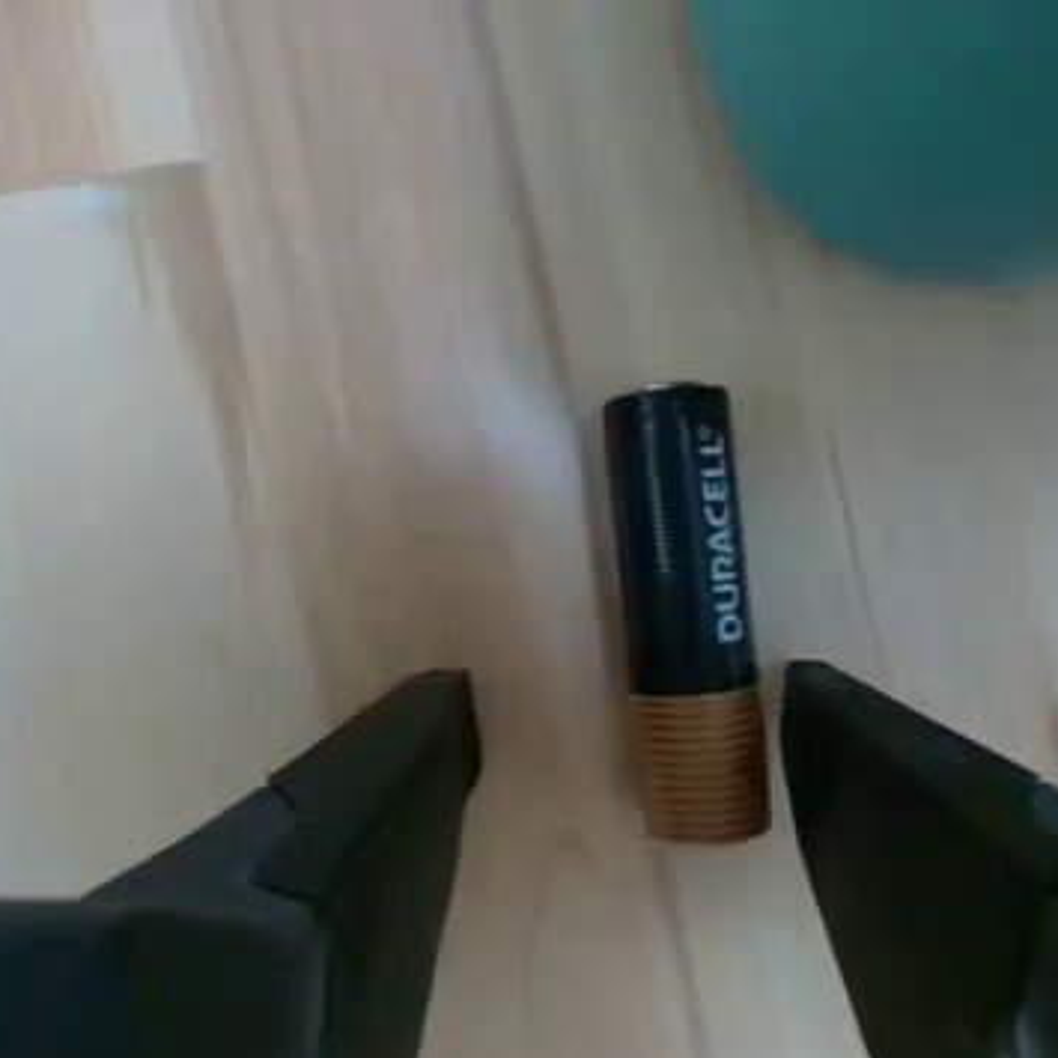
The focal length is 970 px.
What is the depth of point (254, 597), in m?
0.099
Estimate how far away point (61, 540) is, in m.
0.096
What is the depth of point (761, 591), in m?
0.106
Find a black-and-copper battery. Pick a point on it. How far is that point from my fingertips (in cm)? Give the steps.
Where the fingertips would meet: pixel (618, 706), depth ≈ 10.9 cm
Black-and-copper battery: pixel (666, 421), depth ≈ 9.5 cm
Ahead = object depth - fingertip depth = 9.5 - 10.9 = -1.4 cm
Right of the fingertips ≈ 0.3 cm
Down from the fingertips ≈ -3.0 cm
Distance = sqrt(ahead^2 + right^2 + down^2) = sqrt((-1.4)^2 + 0.3^2 + (-3.0)^2) = 3.3 cm
